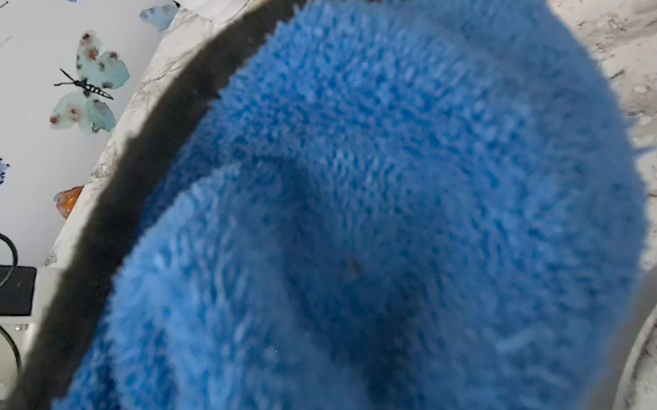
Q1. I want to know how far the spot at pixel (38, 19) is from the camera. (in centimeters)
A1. Around 74.6 cm.

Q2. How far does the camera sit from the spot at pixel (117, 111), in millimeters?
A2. Around 840 mm.

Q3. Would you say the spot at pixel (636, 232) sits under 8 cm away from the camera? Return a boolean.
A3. True

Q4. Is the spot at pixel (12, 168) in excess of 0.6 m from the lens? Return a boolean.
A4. True

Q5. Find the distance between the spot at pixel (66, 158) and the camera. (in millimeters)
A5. Around 793 mm.

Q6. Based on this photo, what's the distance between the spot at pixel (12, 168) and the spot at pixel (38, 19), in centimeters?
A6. Around 20.5 cm.

